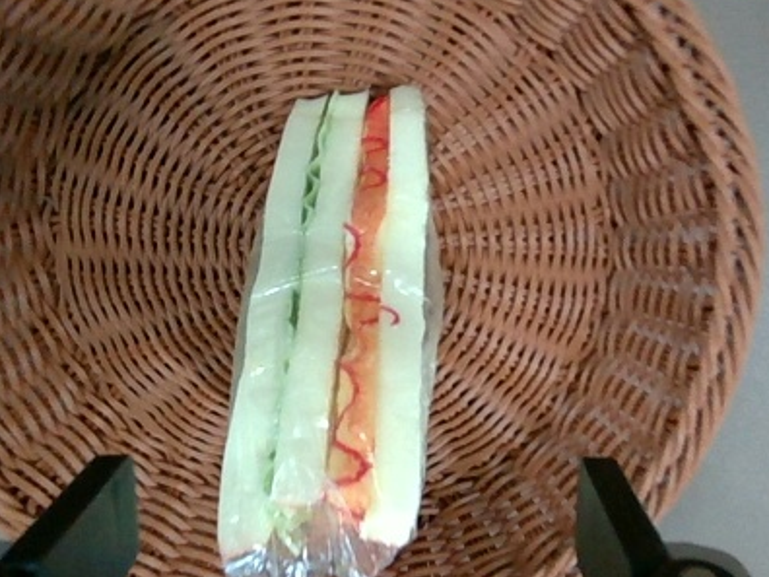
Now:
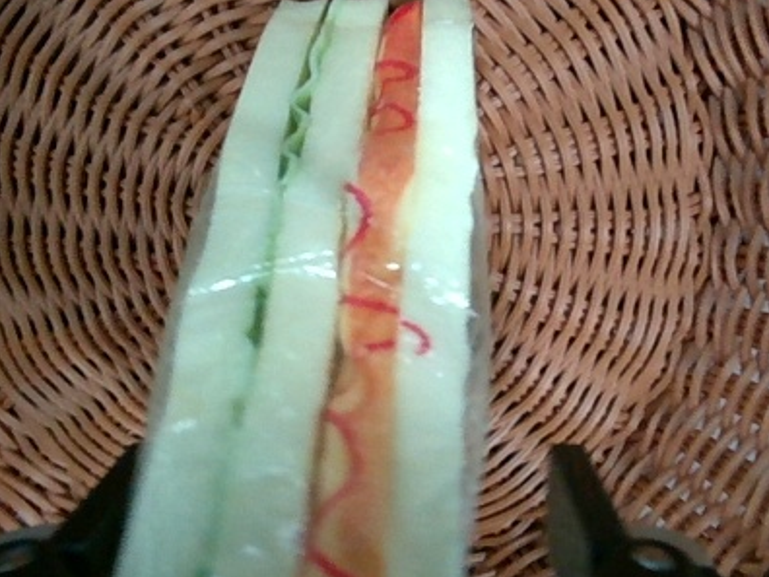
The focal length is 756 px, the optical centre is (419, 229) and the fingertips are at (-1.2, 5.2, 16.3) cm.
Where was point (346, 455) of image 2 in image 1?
[351, 385]
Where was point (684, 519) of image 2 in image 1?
[607, 438]
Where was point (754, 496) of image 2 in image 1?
[648, 415]
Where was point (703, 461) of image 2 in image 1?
[618, 396]
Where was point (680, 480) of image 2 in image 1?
[604, 412]
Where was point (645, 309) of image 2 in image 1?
[570, 292]
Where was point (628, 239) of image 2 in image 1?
[551, 244]
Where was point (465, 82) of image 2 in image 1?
[418, 151]
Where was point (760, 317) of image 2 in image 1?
[647, 291]
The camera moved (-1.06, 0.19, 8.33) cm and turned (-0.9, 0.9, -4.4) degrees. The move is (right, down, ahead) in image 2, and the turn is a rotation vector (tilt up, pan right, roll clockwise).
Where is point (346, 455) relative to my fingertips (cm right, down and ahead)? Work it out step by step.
In image 1: (351, 385)
Lens distortion: small
Without the rotation = (351, 385) rotated by (0.9, -0.9, 4.4) degrees = (328, 367)
Disparity in y = 367 - 455 = -88 px
Pixels from centre = 367 - 229 = 138 px
Depth = (focal length · move down - pixels from centre · move ahead) / disparity = (756 · 0.19 - 138 · 8.33) / (-88) = (143.64 - 1149.54) / (-88) = -1005.9 / (-88) = 11.4 cm
Right of the camera = (x - centre x) · depth / focal length = (346 - 419) · 11.4 / 756 = -1.1 cm
Down from the camera = (y - centre y) · depth / focal length = (455 - 229) · 11.4 / 756 = 3.4 cm
From the fingertips = (right, down, depth) - fingertips = (-1.1, 3.4, 11.4) - (-1.2, 5.2, 16.3) = (0.1, -1.8, -4.9) cm
Between the fingers? no
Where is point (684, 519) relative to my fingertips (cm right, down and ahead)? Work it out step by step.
In image 1: (607, 438)
Lens distortion: small
Without the rotation = (607, 438) rotated by (0.9, -0.9, 4.4) degrees = (578, 438)
Disparity in x = 578 - 684 = -106 px
Pixels from centre = 578 - 419 = 159 px
Depth = (focal length · move right - pixels from centre · move ahead) / disparity = (756 · (-1.06) - 159 · 8.33) / (-106) = (-801.36 - 1324.47) / (-106) = -2125.83 / (-106) = 20.1 cm
Right of the camera = (x - centre x) · depth / focal length = (684 - 419) · 20.1 / 756 = 7.0 cm
Down from the camera = (y - centre y) · depth / focal length = (519 - 229) · 20.1 / 756 = 7.7 cm
From the fingertips = (right, down, depth) - fingertips = (7.0, 7.7, 20.1) - (-1.2, 5.2, 16.3) = (8.2, 2.5, 3.8) cm
Between the fingers? no
